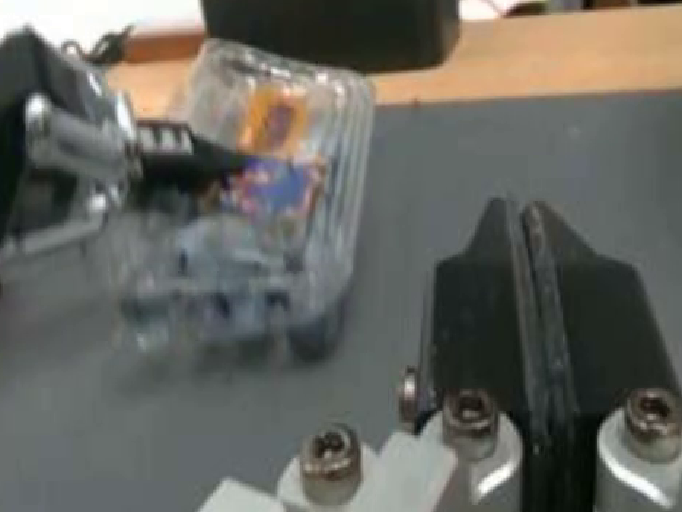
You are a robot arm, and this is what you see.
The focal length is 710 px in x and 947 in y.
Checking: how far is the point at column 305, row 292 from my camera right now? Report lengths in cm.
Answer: 30.6 cm
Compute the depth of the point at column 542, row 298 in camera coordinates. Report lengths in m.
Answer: 0.112 m
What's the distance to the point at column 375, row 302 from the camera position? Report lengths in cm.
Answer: 34.4 cm
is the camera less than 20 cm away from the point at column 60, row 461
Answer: no
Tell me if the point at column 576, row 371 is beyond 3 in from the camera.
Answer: yes
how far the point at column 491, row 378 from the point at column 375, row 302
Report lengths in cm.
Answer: 24.5 cm
